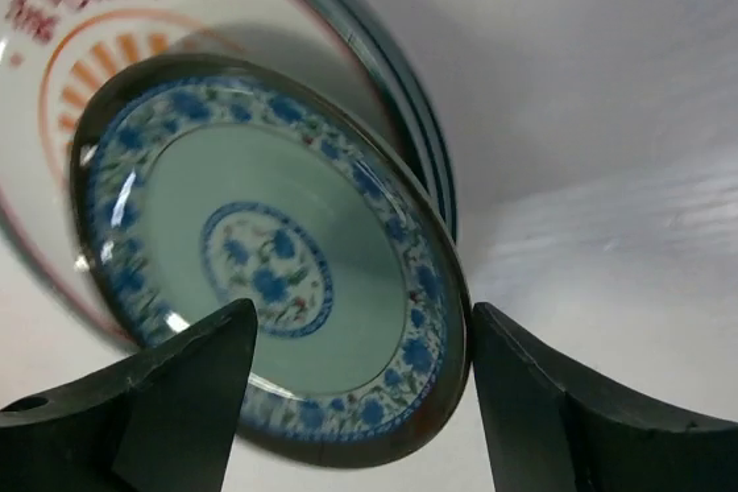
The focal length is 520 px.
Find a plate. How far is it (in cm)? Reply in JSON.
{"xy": [227, 185], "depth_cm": 16.3}
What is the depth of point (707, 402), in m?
0.180
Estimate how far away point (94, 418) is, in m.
0.069
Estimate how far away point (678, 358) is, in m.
0.175
